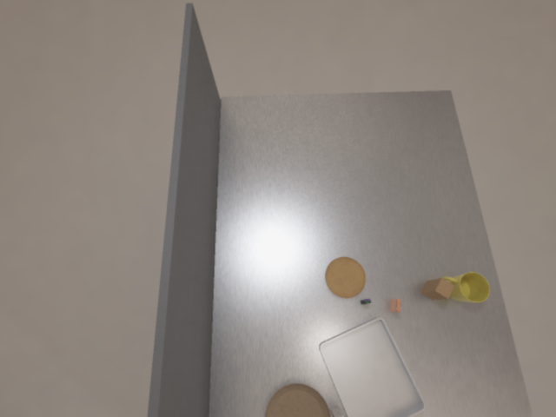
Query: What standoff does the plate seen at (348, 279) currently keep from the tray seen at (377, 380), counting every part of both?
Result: 8.7 cm
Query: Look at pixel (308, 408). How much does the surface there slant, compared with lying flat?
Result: 0°
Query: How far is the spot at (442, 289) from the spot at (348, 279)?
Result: 28.7 cm
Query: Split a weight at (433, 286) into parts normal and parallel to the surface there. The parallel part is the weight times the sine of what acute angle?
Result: 89°
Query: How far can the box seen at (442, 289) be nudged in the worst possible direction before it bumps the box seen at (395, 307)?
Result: 9.5 cm
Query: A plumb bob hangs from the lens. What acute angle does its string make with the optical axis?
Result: 18°
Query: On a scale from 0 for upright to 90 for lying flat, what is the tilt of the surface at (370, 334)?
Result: 90°
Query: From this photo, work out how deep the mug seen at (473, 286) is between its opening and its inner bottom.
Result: 9.2 cm
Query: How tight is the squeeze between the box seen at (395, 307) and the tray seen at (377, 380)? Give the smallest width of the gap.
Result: 4.2 cm
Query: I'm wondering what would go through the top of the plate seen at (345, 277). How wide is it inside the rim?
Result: 13.8 cm
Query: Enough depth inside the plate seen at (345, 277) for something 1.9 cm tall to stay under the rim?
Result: No
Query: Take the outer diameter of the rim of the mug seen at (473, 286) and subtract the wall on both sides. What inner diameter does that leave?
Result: 9.0 cm
